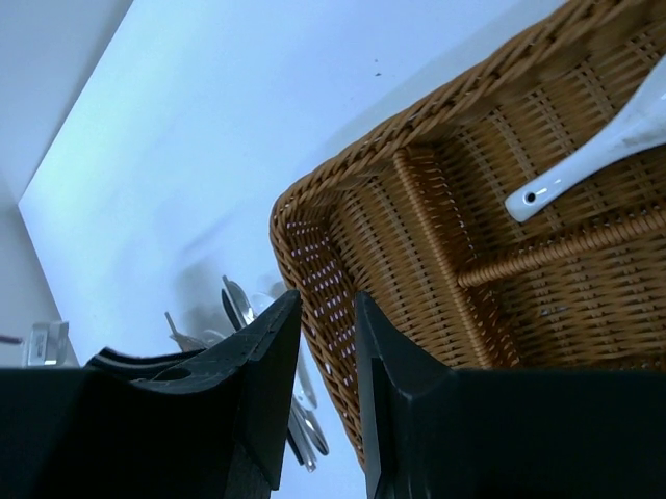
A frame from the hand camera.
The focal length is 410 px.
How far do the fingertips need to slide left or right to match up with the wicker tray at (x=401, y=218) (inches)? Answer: Right by 1.9 inches
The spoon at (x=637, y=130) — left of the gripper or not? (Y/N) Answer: N
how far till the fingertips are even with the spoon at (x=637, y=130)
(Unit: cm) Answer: Approximately 9.7 centimeters
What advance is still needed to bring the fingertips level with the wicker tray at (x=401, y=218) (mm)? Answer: Approximately 134 millimeters
